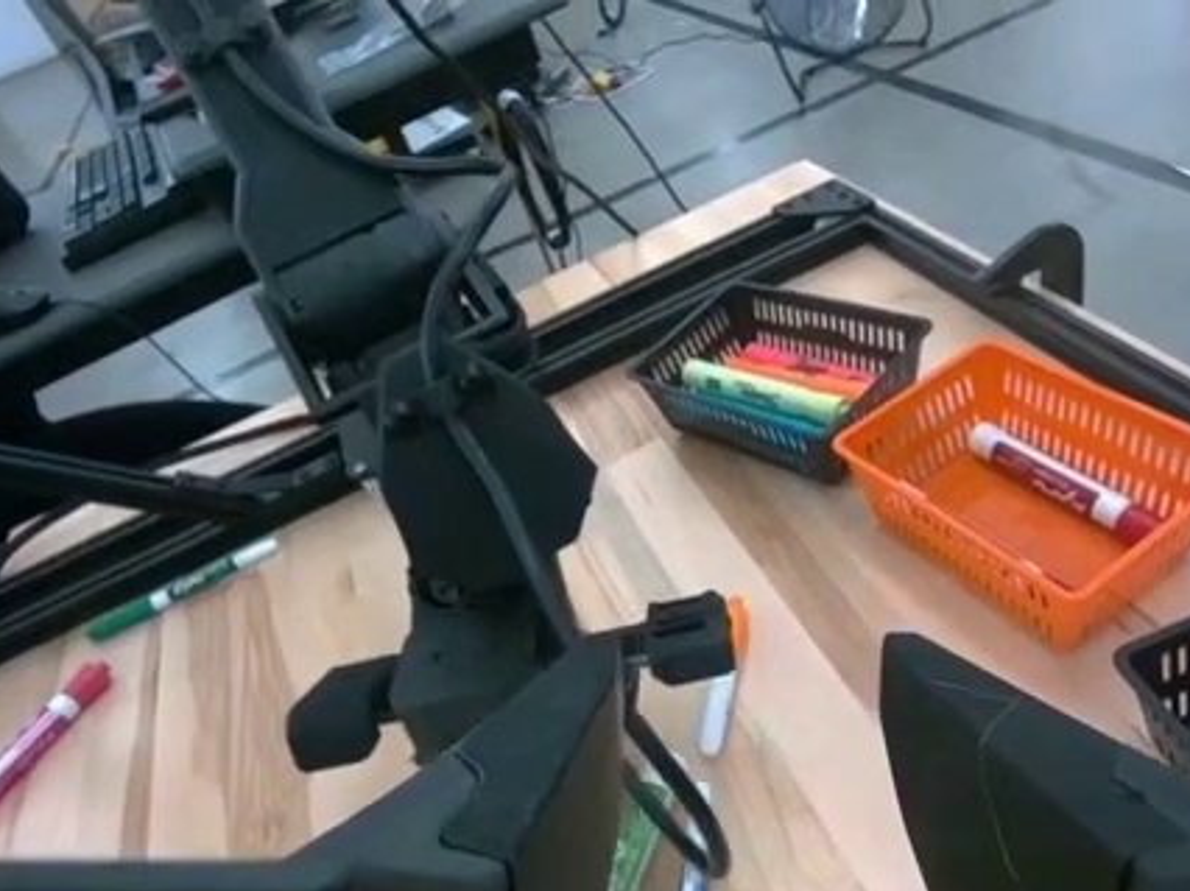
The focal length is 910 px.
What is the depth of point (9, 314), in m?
0.90
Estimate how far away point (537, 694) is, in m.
0.09
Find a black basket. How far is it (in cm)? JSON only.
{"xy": [858, 336], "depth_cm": 55.7}
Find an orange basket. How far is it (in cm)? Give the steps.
Pixel: (1068, 428)
Edge pixels: (917, 384), (1172, 565)
Span in pixels = √((1172 - 917)² + (565 - 384)²) = 313 px
Real span ≈ 15.3 cm
Distance from the camera = focal length × real span / span in pixels = 910 × 15.3 / 313 = 44.5 cm
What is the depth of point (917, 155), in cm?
266.3
